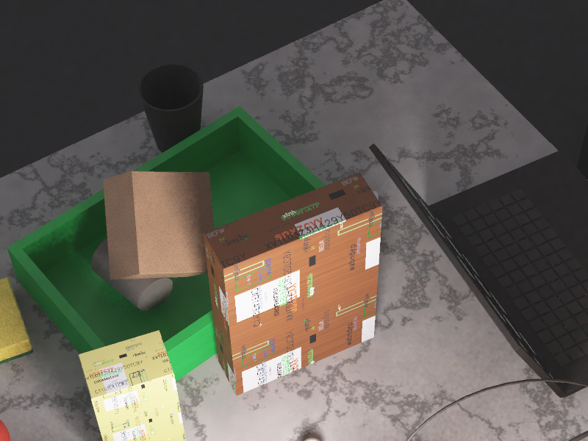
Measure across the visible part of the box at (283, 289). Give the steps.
Real span: about 21.1 cm
Endpoints: (213, 317), (379, 252)
Span in the image = sqrt((379 - 213)^2 + (317 - 252)^2) = 178 px
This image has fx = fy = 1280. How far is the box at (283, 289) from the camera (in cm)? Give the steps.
Distance from the camera = focal length * real span / span in the image = 1280 * 21.1 / 178 = 151.7 cm
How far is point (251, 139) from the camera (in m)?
1.78
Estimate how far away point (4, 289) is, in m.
1.66
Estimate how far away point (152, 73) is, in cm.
178.2
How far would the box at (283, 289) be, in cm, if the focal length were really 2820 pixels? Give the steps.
Distance from the camera = focal length * real span / span in the image = 2820 * 21.1 / 178 = 334.3 cm
